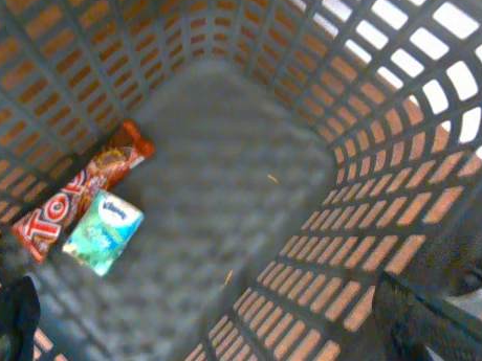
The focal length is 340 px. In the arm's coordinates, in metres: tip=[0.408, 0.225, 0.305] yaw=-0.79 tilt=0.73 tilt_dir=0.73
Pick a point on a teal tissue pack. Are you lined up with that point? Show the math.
Teal tissue pack: pixel (105, 232)
Where the gripper would land, going straight down: (196, 274)
Error right in the image ≈ -0.094 m
Error up in the image ≈ 0.041 m
Image right, in the arm's axes = (cos(yaw), sin(yaw)) = (cos(-0.79), sin(-0.79)) = (0.704, -0.710)
Image up, in the arm's axes = (-sin(yaw), cos(yaw)) = (0.710, 0.704)
Move = error right × image right + error up × image up = -0.094 × (0.704, -0.710) + 0.041 × (0.710, 0.704) = (-0.037, 0.096) m
Target = tip + move = (0.408, 0.225) + (-0.037, 0.096) = (0.371, 0.321) m
Length of the move = √((-0.037)² + 0.096²) = 0.103 m
Lined up (within 0.02 m)? 0.103 ≥ 0.02, so no
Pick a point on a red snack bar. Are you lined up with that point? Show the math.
Red snack bar: pixel (82, 198)
Where the gripper would land, going straight down: (196, 274)
Error right in the image ≈ -0.126 m
Error up in the image ≈ 0.079 m
Image right, in the arm's axes = (cos(yaw), sin(yaw)) = (cos(-0.79), sin(-0.79)) = (0.704, -0.710)
Image up, in the arm's axes = (-sin(yaw), cos(yaw)) = (0.710, 0.704)
Move = error right × image right + error up × image up = -0.126 × (0.704, -0.710) + 0.079 × (0.710, 0.704) = (-0.033, 0.145) m
Target = tip + move = (0.408, 0.225) + (-0.033, 0.145) = (0.375, 0.370) m
Length of the move = √((-0.033)² + 0.145²) = 0.149 m
Lined up (within 0.02 m)? 0.149 ≥ 0.02, so no
